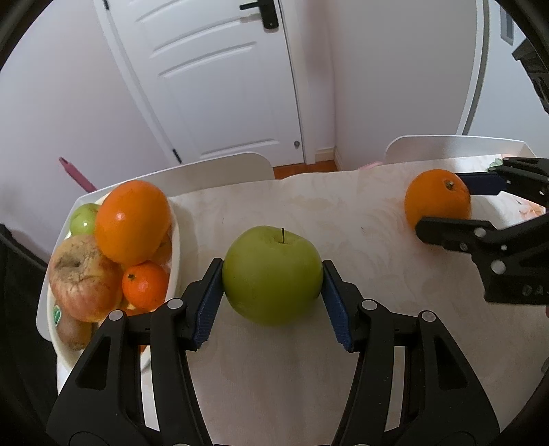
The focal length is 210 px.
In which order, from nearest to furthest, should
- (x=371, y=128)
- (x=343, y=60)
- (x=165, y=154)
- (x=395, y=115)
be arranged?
(x=395, y=115), (x=371, y=128), (x=343, y=60), (x=165, y=154)

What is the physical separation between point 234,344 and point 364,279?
0.095 meters

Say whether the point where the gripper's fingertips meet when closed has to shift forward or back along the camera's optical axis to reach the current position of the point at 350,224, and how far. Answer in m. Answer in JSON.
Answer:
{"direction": "forward", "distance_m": 0.019}

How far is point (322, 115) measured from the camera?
1012mm

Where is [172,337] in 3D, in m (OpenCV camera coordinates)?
(-0.034, 0.043, 0.056)

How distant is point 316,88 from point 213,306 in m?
1.050

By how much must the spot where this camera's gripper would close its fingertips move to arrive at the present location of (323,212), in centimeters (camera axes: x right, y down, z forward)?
(3.9, -3.3, 2.9)

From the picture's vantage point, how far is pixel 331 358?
3.86 inches

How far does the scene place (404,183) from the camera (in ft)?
0.529

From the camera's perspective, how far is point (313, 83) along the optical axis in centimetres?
86.8

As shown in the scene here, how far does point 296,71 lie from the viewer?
81.2 centimetres

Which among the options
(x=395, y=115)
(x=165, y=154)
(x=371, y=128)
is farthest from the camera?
(x=165, y=154)

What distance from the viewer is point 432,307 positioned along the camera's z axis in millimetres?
99

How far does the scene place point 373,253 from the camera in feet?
0.436

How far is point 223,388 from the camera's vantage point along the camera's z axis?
9.4 cm

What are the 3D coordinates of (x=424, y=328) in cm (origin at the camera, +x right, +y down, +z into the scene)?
(5.7, 4.4, 5.4)

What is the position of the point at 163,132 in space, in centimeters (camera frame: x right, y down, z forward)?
(-63.2, -44.5, 102.8)

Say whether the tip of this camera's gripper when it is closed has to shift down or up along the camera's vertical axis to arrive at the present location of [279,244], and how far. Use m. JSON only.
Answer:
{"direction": "up", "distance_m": 0.019}

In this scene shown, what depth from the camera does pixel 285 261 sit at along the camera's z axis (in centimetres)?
9.2

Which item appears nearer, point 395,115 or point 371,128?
point 395,115

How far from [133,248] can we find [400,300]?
0.170 metres

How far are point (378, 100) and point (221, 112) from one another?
2.559 ft

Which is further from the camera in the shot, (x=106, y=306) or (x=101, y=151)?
(x=101, y=151)

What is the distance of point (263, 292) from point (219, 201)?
0.382 feet

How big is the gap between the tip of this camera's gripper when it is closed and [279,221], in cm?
4.1

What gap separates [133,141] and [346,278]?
1.110 m

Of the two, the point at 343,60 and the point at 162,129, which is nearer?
the point at 343,60
